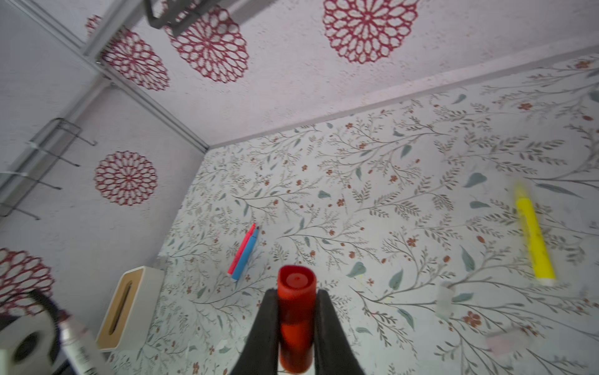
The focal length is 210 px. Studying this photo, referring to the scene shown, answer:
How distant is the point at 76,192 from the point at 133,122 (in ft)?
0.847

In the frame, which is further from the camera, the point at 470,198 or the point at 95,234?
the point at 95,234

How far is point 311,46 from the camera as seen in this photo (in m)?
0.465

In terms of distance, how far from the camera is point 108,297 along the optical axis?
0.637m

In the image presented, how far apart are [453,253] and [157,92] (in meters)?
0.888

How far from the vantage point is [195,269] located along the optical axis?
21.96 inches

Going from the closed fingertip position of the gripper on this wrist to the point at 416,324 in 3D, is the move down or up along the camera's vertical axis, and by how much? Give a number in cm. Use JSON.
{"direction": "down", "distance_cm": 12.8}

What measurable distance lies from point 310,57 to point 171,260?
65.7 cm

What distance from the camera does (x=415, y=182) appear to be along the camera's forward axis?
368mm

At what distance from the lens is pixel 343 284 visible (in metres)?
0.351

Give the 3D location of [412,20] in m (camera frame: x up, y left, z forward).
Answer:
(0.277, -0.211, 0.382)

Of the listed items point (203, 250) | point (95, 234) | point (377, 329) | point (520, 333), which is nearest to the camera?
point (520, 333)

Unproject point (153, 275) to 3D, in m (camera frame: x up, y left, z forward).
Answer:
(-0.245, 0.405, 0.588)

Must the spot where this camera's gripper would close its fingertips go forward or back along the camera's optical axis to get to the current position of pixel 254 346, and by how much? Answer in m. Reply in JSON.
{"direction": "back", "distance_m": 0.032}

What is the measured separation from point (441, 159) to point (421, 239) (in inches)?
5.50

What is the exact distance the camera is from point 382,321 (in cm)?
30.0

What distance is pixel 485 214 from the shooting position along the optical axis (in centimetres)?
29.7

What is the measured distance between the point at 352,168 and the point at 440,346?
0.295 meters

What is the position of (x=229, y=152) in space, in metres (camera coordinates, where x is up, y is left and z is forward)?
(0.101, 0.248, 0.761)

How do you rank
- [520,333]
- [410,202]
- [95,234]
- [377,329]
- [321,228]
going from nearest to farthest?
[520,333] < [377,329] < [410,202] < [321,228] < [95,234]

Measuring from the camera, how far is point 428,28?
0.387 metres

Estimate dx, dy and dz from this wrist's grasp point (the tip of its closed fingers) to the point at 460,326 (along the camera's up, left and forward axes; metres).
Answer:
(-0.116, -0.202, 0.163)

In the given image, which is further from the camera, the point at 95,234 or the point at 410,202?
the point at 95,234

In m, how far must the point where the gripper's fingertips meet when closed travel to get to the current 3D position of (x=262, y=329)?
0.028

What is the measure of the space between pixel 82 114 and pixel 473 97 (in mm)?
978

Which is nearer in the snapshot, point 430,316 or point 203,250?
point 430,316

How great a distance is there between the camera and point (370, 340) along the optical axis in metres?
0.297
